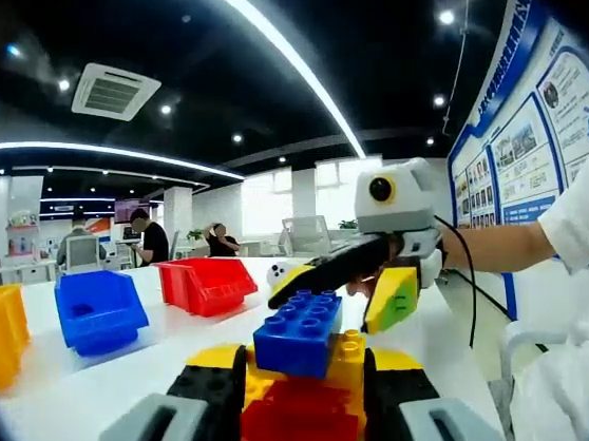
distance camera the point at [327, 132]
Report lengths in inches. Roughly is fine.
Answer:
158 in.
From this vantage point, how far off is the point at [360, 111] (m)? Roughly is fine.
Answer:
3.15 m.
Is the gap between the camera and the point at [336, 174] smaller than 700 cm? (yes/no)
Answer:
Yes.
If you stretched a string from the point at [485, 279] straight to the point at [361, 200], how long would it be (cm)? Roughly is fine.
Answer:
335 cm.
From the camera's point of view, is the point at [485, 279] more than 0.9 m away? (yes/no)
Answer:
Yes.
